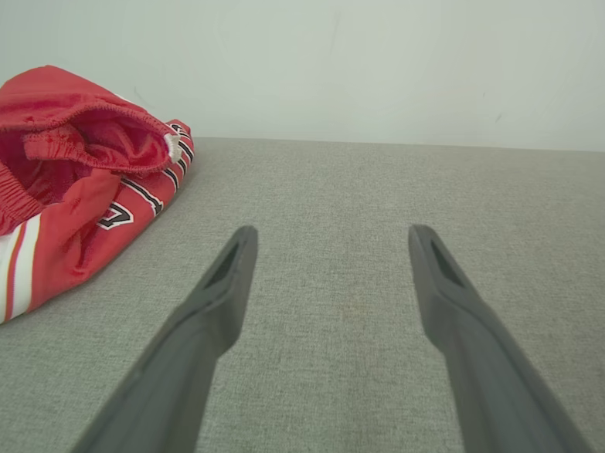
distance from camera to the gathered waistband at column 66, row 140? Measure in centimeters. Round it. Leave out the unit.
29

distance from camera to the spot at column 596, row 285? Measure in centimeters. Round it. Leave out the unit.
24

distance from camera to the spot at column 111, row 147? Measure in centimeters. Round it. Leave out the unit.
33

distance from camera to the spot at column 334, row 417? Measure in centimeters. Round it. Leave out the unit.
19

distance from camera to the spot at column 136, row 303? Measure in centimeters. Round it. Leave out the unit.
25

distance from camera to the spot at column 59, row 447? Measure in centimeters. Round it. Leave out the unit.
19

